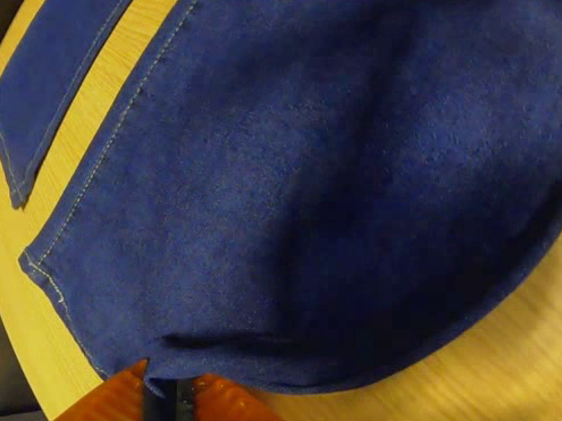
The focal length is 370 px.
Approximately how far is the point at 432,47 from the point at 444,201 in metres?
0.06

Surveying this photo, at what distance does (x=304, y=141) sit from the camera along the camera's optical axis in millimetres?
117

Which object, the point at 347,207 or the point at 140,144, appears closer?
the point at 347,207

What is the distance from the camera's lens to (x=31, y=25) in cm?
26.6

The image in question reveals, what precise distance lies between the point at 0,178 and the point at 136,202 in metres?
0.23

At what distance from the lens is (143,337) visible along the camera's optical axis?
0.14 metres

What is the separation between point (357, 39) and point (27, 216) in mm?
261

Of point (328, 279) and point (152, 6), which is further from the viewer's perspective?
point (152, 6)

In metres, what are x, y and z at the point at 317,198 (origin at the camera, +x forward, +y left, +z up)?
(0.115, -0.012, 0.004)

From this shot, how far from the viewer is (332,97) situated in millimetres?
115

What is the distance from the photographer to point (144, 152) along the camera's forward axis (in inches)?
6.13

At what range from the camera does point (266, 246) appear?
4.77 inches

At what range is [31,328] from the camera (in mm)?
207

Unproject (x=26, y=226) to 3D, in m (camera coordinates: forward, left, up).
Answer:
(0.227, 0.192, -0.016)

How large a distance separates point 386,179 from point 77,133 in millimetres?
195

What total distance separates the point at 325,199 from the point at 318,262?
22mm

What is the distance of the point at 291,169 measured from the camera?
0.389 feet

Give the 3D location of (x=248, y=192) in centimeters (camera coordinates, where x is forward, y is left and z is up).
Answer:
(12.5, 1.1, 0.7)

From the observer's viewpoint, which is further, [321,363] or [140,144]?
[140,144]

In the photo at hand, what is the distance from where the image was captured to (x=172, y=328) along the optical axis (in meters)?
0.13
